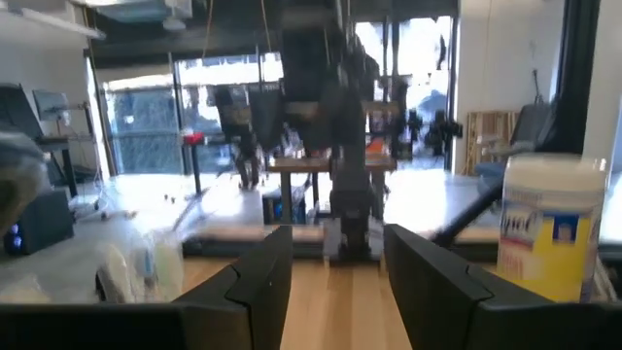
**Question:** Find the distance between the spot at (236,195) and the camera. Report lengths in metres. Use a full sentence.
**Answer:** From the viewpoint of this photo, the spot at (236,195) is 4.31m away.

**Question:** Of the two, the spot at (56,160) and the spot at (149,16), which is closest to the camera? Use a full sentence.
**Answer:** Of the spot at (56,160) and the spot at (149,16), the lower depth value goes to the spot at (56,160).

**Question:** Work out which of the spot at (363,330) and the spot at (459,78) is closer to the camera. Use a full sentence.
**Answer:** The nearer to the camera, of the spot at (363,330) and the spot at (459,78), is the spot at (363,330).

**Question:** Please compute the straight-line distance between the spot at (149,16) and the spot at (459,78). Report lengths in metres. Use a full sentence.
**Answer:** The distance of the spot at (149,16) from the spot at (459,78) is about 4.50m.

